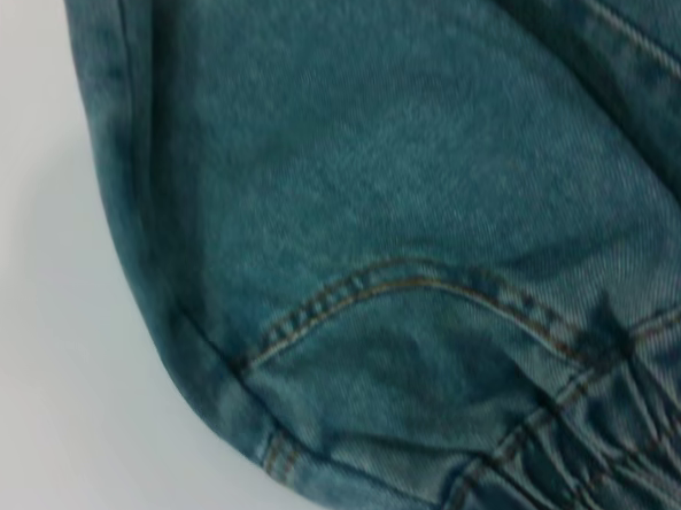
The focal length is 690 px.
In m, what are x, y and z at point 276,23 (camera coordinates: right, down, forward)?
(-0.024, -0.087, 0.262)

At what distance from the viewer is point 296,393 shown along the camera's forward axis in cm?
26.9

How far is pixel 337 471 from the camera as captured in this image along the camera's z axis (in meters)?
0.266

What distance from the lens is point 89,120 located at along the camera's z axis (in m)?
0.276

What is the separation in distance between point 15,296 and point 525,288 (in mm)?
208

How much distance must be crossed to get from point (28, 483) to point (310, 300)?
0.146 meters

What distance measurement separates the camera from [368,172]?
256mm

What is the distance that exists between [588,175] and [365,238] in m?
0.081

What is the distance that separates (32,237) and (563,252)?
0.211 metres

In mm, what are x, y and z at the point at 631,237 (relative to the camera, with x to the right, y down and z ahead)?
(99, -6, 240)

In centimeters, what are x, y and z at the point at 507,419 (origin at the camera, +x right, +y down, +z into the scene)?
(6.1, 6.1, 25.8)

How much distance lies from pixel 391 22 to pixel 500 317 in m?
0.115

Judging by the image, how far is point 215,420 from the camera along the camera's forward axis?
273 mm

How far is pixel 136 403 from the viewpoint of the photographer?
0.282 meters

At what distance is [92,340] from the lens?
0.286 metres

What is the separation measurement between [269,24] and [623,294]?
0.528 feet

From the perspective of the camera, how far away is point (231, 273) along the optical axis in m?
0.277

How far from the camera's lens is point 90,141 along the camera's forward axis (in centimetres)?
28.0
